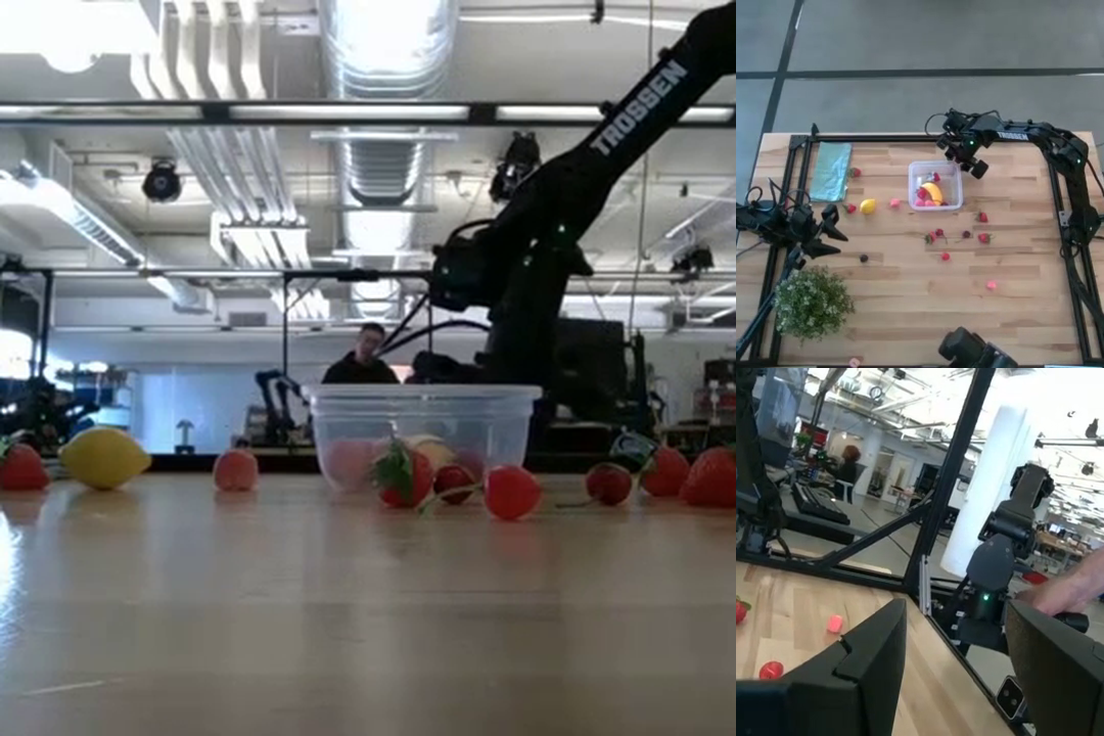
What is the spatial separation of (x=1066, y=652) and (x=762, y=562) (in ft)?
2.32

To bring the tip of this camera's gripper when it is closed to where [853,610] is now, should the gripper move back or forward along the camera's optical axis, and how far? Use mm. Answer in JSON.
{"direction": "forward", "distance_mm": 520}

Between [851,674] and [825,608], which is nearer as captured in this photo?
[851,674]

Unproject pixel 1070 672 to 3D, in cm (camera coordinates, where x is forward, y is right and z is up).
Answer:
(6.6, 3.1, -2.4)

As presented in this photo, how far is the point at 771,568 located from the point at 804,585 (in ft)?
0.28

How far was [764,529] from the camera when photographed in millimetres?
681

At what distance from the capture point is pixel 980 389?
730mm

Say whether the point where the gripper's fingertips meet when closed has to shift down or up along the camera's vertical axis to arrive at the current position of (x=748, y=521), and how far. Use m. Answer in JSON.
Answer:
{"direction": "up", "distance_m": 0.081}

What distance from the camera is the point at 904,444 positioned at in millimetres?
4770

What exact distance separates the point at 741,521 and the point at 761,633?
316 mm

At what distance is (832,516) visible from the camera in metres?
1.02

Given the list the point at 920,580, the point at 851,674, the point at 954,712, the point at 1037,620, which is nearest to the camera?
the point at 851,674

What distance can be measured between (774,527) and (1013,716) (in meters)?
0.57

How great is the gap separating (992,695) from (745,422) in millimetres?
607

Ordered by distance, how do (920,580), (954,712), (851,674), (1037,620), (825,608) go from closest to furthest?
(851,674) < (1037,620) < (954,712) < (825,608) < (920,580)

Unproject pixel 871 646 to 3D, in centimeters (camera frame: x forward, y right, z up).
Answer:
(7.1, -1.0, -2.0)

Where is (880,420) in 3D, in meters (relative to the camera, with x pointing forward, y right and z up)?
(4.707, -0.554, 1.858)

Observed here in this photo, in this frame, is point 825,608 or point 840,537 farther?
point 840,537

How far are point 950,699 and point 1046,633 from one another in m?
0.44

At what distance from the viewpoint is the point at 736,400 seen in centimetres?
53.3

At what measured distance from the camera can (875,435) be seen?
187.37 inches

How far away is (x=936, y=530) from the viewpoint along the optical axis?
792mm

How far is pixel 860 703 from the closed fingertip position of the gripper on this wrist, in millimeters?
58

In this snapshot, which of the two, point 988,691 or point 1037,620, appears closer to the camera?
point 1037,620

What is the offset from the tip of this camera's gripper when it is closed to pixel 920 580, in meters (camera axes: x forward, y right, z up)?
(0.689, -0.011, -0.048)

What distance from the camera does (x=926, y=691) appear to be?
47.5cm

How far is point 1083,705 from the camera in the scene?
2.42 inches
